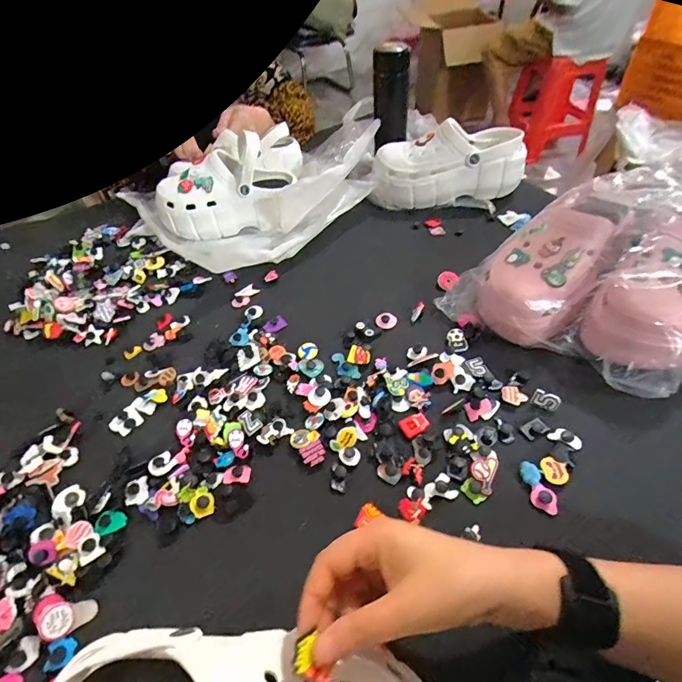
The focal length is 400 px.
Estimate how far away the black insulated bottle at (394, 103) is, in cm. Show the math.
Endpoints: (391, 42), (391, 142)
Actual size ≈ 18.1 cm
Size in the image = 142 - 42 = 100 px
Depth = focal length × actual size / size in the image = 400 × 18.1 / 100 = 72.4 cm
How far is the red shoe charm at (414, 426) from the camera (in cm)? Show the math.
Endpoints: (402, 432), (427, 418)
Actual size ≈ 3.1 cm
Size in the image = √((427 - 402)² + (432 - 418)²) = 29 px
Depth = focal length × actual size / size in the image = 400 × 3.1 / 29 = 42.8 cm
